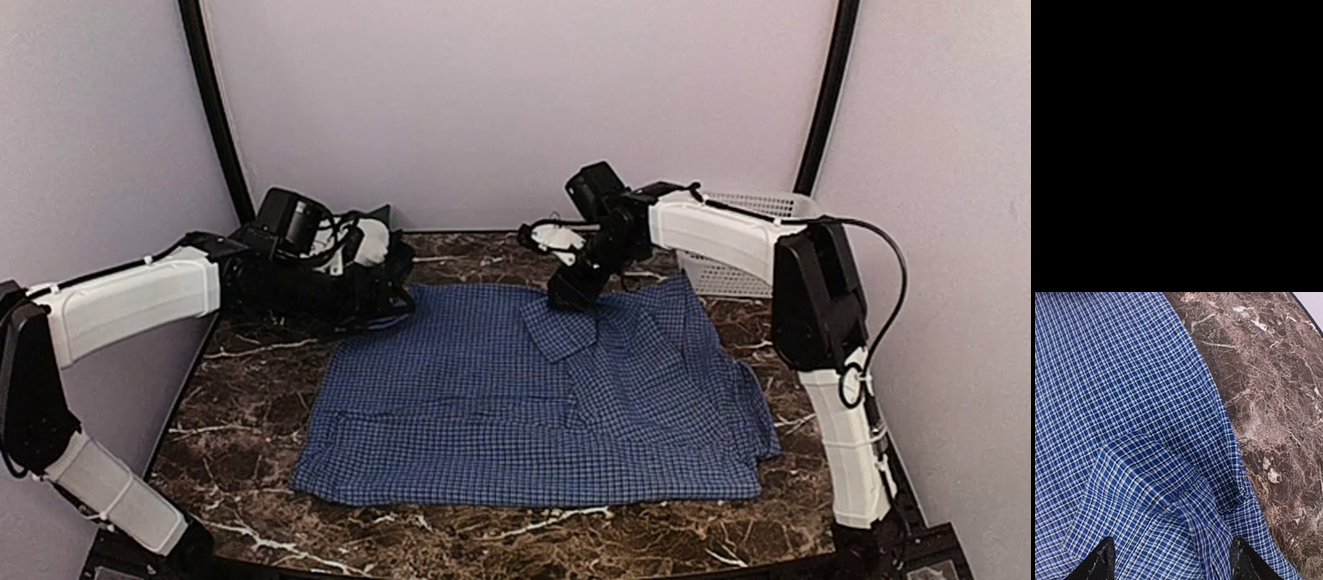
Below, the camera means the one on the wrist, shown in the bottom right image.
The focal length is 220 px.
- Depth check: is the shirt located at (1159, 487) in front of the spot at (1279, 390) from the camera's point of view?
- Yes
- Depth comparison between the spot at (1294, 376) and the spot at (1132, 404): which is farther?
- The spot at (1294, 376)
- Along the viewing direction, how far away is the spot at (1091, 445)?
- 16.7 cm
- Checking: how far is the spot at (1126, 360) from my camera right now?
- 17.9 cm
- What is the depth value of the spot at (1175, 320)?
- 17.8 cm
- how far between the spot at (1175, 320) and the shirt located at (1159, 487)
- 14.3 cm
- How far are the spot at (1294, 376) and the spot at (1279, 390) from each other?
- 3.0 cm
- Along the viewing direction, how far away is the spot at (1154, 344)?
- 18.5 cm
